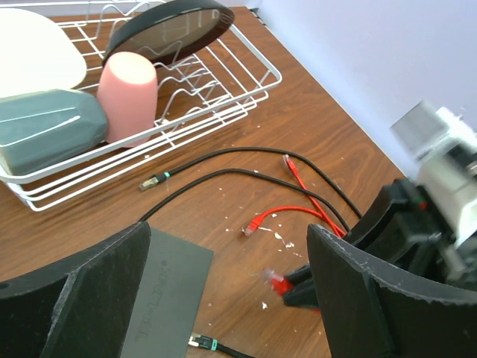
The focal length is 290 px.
To bring the pink cup at (x=128, y=93) to the loose red plug at (x=254, y=226), is the motion to the right or to the left in the image? right
Gripper stays still; the switch at (x=161, y=291) moves. Left or right in the image to align? right
Is it true that advancing the gripper 50 cm would make its fingertips overshoot the pink cup at (x=128, y=93)? yes
